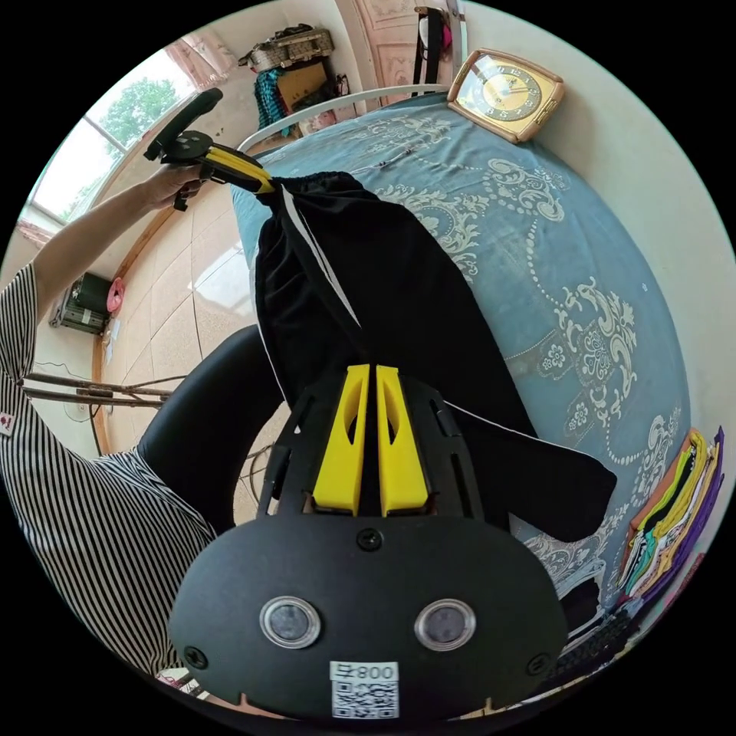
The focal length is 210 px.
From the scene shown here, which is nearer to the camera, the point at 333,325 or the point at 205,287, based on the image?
the point at 333,325

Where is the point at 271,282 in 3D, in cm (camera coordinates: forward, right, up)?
(31.5, -16.5, 15.3)

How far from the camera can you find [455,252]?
0.986 ft

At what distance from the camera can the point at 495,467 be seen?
0.817ft

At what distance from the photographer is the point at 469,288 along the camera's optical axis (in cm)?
28.0

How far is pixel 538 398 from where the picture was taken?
0.259 meters

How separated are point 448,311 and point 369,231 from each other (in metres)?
0.172

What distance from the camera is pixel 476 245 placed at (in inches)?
11.67

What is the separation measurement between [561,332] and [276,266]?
486 millimetres

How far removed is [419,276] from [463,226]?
0.516 ft

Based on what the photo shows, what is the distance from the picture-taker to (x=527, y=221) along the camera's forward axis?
0.284 meters

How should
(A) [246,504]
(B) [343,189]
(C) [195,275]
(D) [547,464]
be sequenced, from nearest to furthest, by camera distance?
(D) [547,464] → (B) [343,189] → (A) [246,504] → (C) [195,275]

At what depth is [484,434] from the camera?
0.253 meters

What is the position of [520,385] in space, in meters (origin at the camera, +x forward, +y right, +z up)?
(0.266, 0.216, -0.015)

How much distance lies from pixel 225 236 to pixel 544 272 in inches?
69.83

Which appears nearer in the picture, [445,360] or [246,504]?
[445,360]

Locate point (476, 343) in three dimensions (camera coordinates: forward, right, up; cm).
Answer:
(26.5, 14.1, 4.2)

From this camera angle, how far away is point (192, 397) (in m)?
0.252

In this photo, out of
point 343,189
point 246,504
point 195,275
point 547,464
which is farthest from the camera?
point 195,275

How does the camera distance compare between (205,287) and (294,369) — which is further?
(205,287)

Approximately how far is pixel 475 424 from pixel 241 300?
120.5 cm

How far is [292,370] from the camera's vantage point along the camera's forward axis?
30.3 centimetres

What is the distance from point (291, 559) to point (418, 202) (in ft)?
1.557
